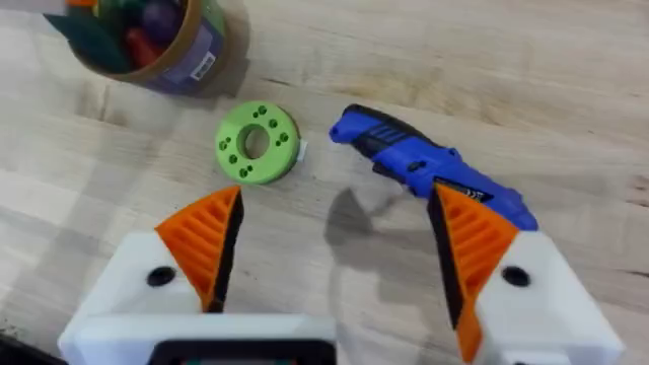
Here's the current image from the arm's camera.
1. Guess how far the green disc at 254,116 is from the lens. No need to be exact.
Close to 0.40 m.
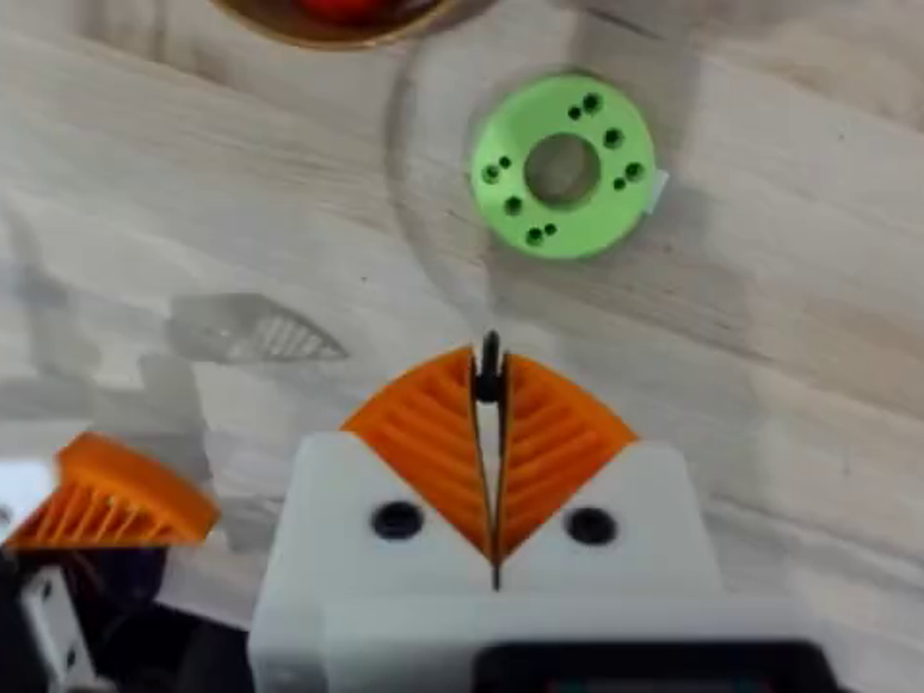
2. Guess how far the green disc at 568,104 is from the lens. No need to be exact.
Close to 0.33 m.
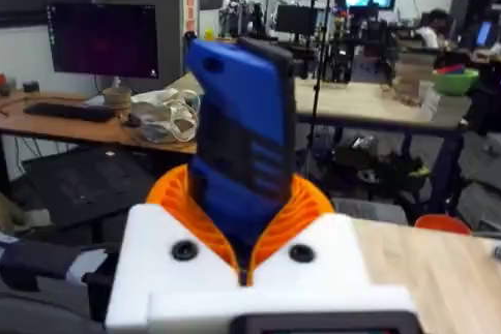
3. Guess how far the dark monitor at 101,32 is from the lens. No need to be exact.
Close to 1.76 m.
